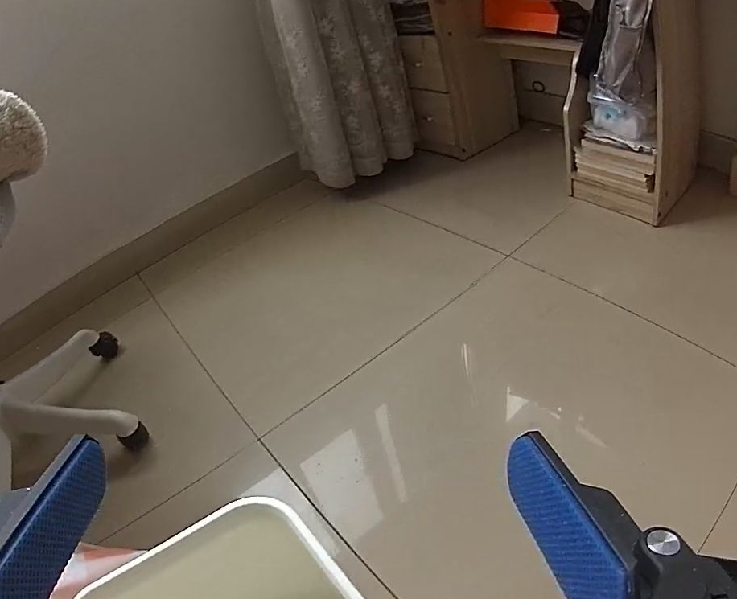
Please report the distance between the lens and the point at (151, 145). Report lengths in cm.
117.0 centimetres.
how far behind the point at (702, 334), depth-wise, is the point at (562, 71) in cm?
61.7 centimetres.
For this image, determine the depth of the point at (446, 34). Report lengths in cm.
114.9 centimetres.
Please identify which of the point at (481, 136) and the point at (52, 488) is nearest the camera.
The point at (52, 488).
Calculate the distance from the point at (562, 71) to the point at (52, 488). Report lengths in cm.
157.7 centimetres.
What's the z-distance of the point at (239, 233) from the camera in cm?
129.2 centimetres.
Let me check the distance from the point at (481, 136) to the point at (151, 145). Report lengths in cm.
91.9 centimetres.
